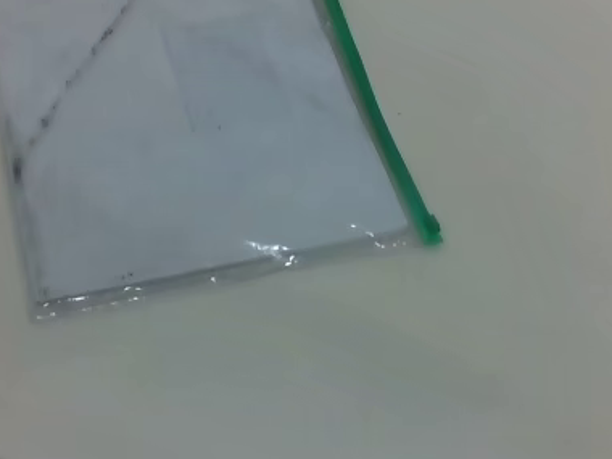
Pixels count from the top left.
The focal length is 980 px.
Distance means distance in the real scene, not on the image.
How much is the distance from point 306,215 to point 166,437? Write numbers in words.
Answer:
Six inches.
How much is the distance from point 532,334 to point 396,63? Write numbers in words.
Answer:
Eight inches.
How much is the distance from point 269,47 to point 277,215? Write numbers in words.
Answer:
Five inches.
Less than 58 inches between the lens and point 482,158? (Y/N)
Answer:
Y.
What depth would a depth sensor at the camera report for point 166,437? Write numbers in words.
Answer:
Nineteen inches.
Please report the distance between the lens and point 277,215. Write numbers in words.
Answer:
Twenty-three inches.
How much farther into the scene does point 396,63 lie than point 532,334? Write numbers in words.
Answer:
Five inches.
